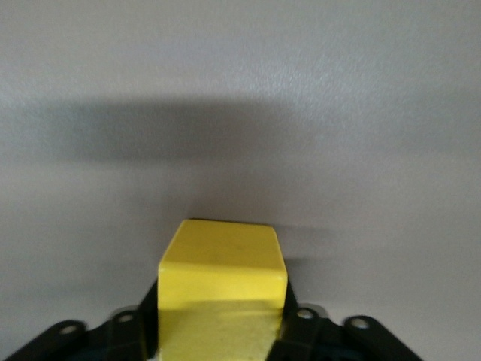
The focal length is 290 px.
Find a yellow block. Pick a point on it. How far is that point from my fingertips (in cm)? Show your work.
Where the fingertips would meet: at (223, 287), depth ≈ 16.4 cm
Yellow block: at (222, 274), depth ≈ 11.2 cm
Forward = object depth − fingertip depth = 11.2 − 16.4 = -5.2 cm
Right of the fingertips ≈ 0.3 cm
Down from the fingertips ≈ -2.4 cm
Total distance = √(forward² + right² + down²) = √((-5.2)² + 0.3² + (-2.4)²) = 5.7 cm
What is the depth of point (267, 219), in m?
0.157
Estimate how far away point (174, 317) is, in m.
0.116
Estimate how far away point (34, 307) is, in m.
0.169
